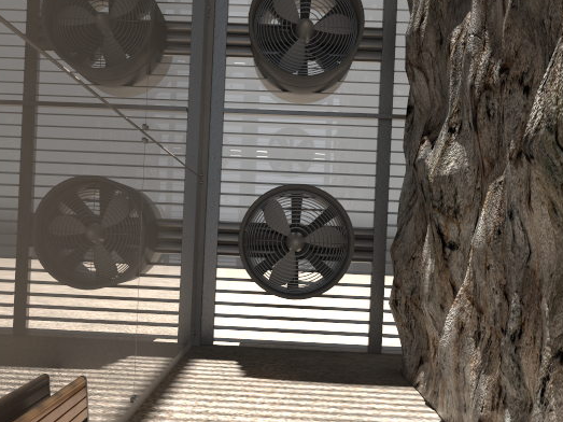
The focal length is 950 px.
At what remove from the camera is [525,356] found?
6463mm

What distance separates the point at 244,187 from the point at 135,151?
22.6 ft

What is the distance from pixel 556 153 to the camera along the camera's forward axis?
529 cm

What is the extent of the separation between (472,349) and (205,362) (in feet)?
17.7

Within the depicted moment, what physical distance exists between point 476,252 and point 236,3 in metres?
8.26

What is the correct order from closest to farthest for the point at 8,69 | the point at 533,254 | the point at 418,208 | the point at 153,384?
1. the point at 8,69
2. the point at 533,254
3. the point at 153,384
4. the point at 418,208

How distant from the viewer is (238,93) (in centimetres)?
1476

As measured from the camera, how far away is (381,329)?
47.6 feet

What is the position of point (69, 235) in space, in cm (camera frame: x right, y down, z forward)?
(-124, 14, 553)

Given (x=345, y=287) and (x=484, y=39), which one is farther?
(x=345, y=287)

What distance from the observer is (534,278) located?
21.1ft

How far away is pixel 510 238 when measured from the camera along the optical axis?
6.95 meters

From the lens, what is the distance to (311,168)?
1472 centimetres

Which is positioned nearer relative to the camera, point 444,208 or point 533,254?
point 533,254

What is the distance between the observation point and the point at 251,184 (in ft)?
48.3

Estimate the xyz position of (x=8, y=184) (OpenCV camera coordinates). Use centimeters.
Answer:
(-123, -12, 424)

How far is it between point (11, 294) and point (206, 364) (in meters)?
8.07

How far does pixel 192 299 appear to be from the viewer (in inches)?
539

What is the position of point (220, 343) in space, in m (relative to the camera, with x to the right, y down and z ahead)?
(-0.95, 2.05, 14.63)

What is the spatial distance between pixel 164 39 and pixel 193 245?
15.2 ft

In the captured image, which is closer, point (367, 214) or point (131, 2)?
point (131, 2)

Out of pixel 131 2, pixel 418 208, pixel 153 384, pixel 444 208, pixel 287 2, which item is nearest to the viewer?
pixel 131 2

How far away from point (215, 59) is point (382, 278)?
4.19m
